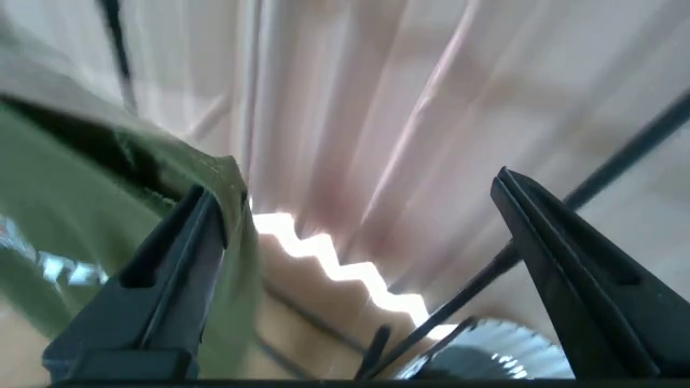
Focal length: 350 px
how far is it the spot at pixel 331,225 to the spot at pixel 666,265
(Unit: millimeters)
794
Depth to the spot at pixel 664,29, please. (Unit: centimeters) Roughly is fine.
46
